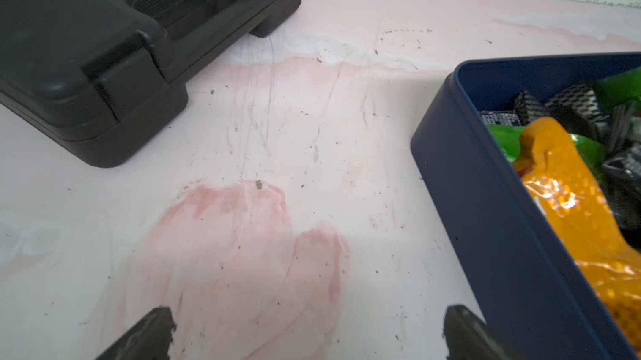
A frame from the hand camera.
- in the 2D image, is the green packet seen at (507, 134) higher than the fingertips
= yes
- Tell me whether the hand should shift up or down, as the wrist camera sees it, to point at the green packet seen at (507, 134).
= up
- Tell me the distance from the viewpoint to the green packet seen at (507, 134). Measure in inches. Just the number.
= 6.6
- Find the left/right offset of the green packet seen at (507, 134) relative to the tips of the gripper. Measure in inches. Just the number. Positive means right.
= 4.6
